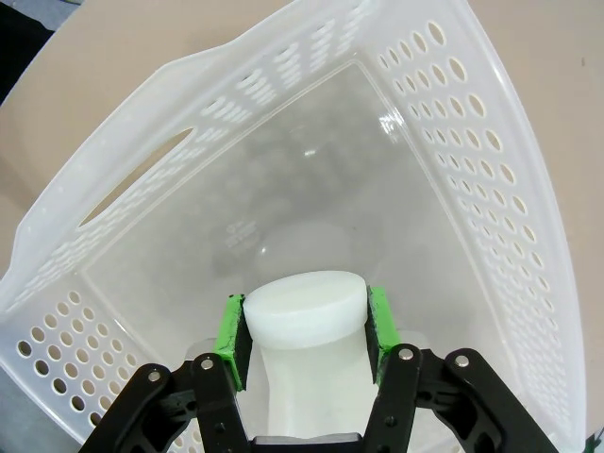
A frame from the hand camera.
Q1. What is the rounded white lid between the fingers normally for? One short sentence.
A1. It closes the container to keep its contents in.

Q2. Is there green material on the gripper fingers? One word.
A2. Yes

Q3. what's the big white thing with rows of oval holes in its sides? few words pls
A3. a plastic basket

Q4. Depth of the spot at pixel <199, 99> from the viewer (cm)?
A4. 7.7 cm

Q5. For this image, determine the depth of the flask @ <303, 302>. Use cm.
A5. 13.5 cm

